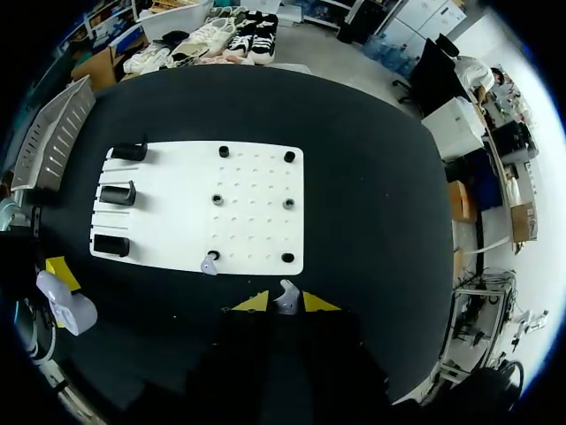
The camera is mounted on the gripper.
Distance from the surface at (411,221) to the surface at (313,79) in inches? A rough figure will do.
approximately 12 inches
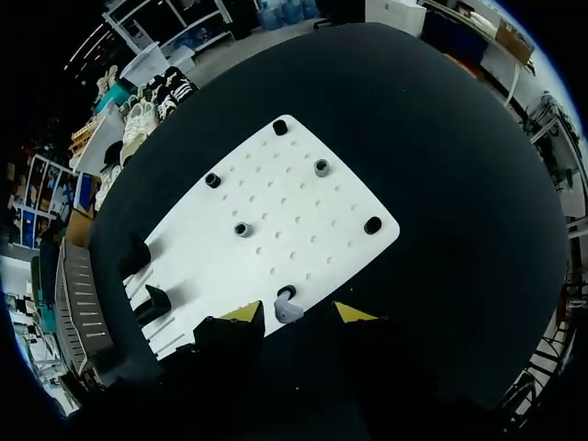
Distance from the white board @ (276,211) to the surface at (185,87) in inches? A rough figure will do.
approximately 30 inches
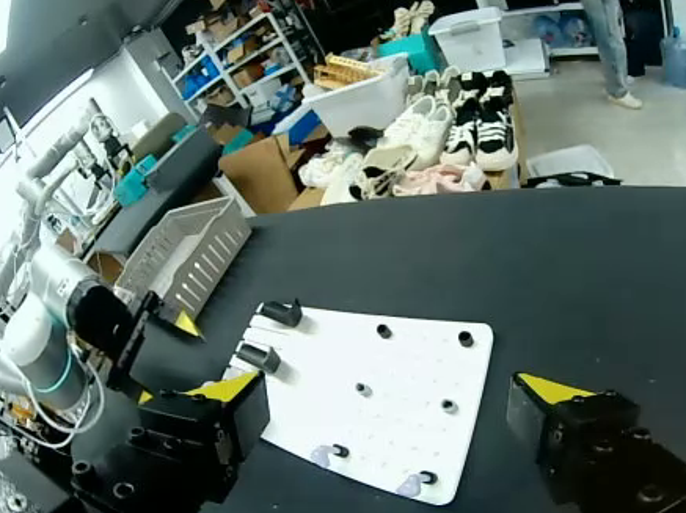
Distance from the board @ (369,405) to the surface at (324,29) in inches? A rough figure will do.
approximately 156 inches
